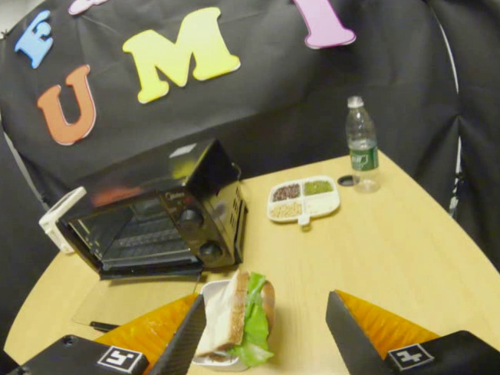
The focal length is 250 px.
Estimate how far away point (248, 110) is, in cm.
68.6
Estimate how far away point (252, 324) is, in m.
0.218
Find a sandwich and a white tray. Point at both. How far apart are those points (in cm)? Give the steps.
Sandwich: pixel (239, 305), depth ≈ 23.3 cm
White tray: pixel (321, 204), depth ≈ 50.0 cm
Difference across the image ≈ 18.9 cm
Depth difference = 50.0 - 23.3 = 26.7 cm
Distance = sqrt(difference across the image^2 + depth difference^2) = sqrt(18.9^2 + 26.7^2) = 32.7 cm
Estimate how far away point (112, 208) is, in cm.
37.2
